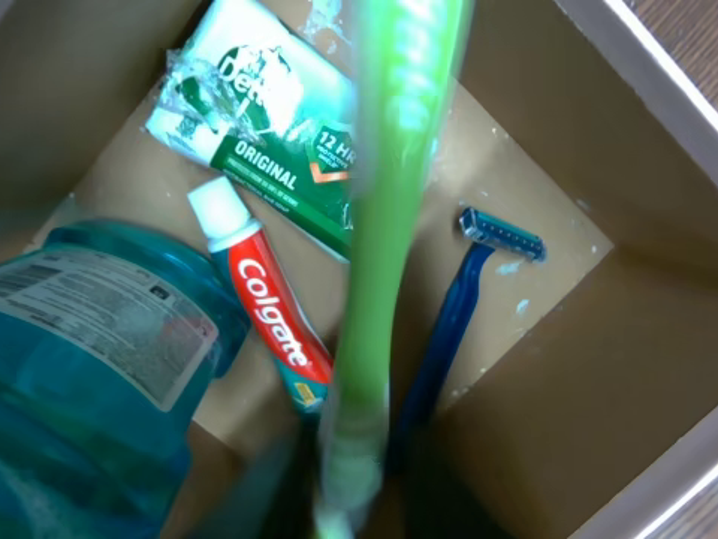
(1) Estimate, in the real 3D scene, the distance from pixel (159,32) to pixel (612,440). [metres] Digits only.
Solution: 0.19
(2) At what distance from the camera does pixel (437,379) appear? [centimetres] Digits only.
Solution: 21
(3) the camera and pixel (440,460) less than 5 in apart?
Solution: yes
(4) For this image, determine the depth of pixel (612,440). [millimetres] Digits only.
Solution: 143
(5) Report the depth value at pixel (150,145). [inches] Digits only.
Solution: 7
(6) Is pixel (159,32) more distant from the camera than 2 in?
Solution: yes
